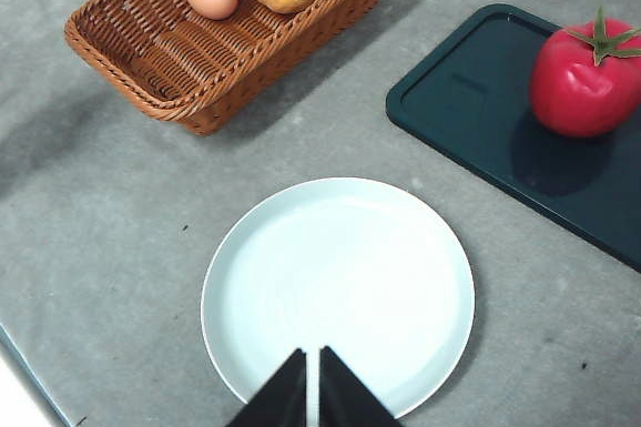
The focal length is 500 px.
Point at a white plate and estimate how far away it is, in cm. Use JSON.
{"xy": [337, 291], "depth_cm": 35.7}
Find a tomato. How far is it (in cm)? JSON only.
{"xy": [589, 78], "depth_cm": 33.1}
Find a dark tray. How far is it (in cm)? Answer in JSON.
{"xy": [468, 102], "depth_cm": 41.7}
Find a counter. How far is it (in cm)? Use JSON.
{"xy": [92, 257], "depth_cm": 41.0}
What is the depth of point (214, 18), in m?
0.496
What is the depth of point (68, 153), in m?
0.471
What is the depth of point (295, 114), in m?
0.447
